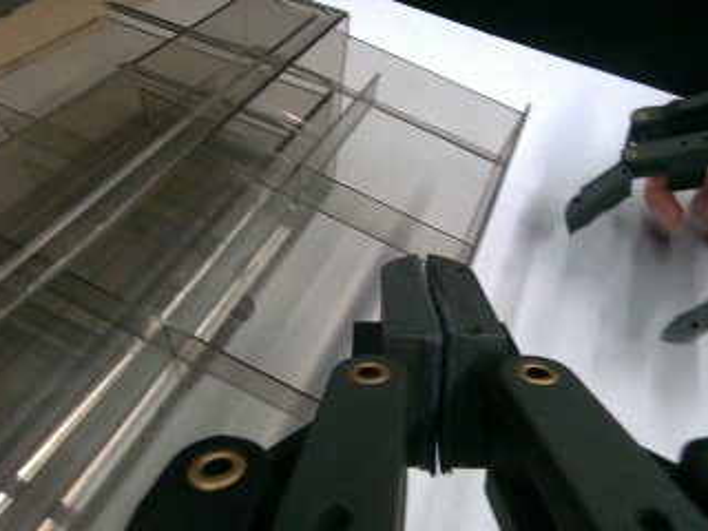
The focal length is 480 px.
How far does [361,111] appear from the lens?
0.691 feet

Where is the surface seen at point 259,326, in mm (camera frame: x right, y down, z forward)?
(-43, 28, 226)

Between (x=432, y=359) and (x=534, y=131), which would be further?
(x=534, y=131)

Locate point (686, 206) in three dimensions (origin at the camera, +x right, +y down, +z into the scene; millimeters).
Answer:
(224, -40, 308)

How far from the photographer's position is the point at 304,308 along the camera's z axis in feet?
0.77

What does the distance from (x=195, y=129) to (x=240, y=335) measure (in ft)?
0.34

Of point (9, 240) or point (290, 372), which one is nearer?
point (9, 240)

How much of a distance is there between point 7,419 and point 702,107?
0.33 metres

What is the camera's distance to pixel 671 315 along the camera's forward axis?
0.25m

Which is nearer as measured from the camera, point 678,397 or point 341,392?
point 341,392

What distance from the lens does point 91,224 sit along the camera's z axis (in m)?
0.12

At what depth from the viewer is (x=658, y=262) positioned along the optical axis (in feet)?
0.91

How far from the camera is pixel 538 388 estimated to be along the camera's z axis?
0.218ft

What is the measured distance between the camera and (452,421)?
3.24 inches

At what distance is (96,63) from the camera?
0.828 ft

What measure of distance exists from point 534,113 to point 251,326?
26.4 centimetres

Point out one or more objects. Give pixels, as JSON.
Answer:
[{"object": "box", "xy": [133, 222]}]

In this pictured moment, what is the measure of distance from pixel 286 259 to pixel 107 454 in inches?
4.50
